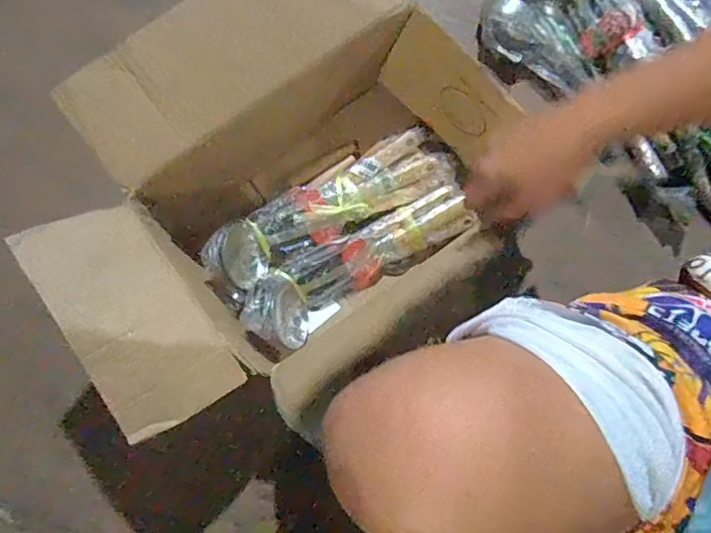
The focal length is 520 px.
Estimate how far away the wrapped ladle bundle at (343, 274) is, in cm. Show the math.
Edge pixels: (251, 332), (458, 187)
Real span ~ 33.1 cm
Span in pixels = sqrt((458 - 251)**2 + (332 - 187)**2) = 253 px
Depth = focal length * real span / span in pixels = 520 * 33.1 / 253 = 68.0 cm
